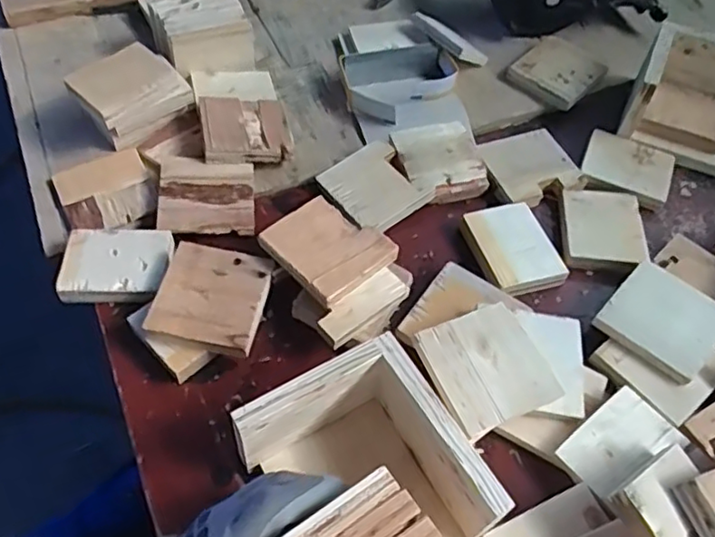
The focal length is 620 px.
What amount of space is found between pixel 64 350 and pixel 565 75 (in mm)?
1050

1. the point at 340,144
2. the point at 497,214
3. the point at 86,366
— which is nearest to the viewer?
the point at 497,214

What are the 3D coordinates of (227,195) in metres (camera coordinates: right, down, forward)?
(-0.127, -0.071, 0.606)

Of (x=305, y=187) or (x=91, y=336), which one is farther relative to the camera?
(x=91, y=336)

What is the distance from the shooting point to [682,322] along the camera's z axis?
0.55 metres

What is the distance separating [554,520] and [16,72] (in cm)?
71.5

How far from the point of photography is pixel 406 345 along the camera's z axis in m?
0.54

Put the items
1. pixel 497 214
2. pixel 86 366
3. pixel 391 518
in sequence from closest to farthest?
pixel 391 518 < pixel 497 214 < pixel 86 366

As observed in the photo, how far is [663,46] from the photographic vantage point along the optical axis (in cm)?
66.9

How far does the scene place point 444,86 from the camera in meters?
0.71

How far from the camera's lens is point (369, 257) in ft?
1.76

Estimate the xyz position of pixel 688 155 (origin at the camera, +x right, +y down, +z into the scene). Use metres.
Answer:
(0.359, -0.123, 0.685)

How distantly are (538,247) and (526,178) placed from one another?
8.9cm

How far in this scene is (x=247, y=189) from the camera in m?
0.62

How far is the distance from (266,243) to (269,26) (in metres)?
0.38

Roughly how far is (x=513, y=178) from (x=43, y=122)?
0.49 m

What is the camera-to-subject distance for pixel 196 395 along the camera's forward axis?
514mm

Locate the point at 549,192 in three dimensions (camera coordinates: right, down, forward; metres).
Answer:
(0.201, -0.079, 0.656)

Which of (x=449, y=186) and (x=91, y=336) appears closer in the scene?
(x=449, y=186)

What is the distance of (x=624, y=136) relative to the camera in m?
0.69

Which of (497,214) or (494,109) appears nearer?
(497,214)

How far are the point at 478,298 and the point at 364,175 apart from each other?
0.17m

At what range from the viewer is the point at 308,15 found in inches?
31.44
